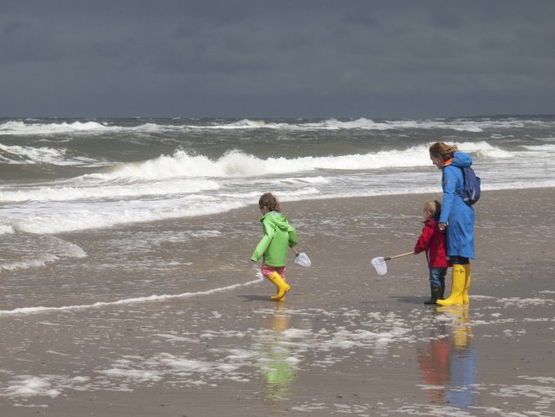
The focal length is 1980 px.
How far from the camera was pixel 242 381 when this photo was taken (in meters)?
11.2

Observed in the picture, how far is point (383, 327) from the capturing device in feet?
47.7

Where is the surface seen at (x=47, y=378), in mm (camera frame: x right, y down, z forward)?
(-1324, 976, 11395)

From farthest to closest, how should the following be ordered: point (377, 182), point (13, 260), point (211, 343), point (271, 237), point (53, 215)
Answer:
point (377, 182), point (53, 215), point (13, 260), point (271, 237), point (211, 343)

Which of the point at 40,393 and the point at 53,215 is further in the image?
the point at 53,215

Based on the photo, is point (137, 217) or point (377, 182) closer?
point (137, 217)

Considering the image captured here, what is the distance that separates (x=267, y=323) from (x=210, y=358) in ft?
7.98

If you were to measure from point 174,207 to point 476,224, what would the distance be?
6.11 meters

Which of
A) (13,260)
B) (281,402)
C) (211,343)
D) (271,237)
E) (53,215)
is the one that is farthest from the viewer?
(53,215)

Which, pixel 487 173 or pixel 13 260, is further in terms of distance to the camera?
pixel 487 173

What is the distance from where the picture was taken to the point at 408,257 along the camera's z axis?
884 inches

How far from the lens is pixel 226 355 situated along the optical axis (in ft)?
41.2

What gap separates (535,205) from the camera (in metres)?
34.5

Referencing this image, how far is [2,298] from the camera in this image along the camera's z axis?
17.2 m

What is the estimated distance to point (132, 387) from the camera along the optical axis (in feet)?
35.9

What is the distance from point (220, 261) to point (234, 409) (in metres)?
12.1

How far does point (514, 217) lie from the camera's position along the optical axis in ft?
101

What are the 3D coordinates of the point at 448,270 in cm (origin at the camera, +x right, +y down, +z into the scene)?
(178, 64, 2060)

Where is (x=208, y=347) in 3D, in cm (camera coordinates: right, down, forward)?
(-46, 92, 1312)

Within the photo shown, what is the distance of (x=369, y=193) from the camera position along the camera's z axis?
132 feet

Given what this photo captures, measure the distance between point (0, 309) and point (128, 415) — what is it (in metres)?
6.42

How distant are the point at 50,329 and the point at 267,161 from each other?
49691 mm

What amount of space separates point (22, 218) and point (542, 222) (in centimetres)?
774
